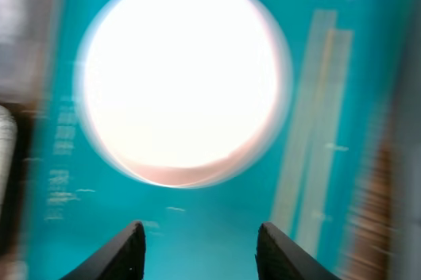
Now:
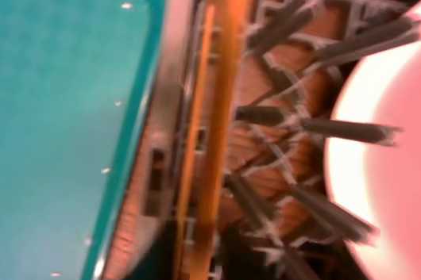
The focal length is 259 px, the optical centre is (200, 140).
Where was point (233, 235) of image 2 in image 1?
on the gripper
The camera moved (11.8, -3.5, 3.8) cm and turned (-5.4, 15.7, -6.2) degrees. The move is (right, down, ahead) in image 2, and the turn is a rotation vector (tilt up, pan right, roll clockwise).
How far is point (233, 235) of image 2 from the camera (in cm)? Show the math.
Same point in image 1: it moves with the camera, so can't triangulate
Estimated depth ≈ 8.0 cm
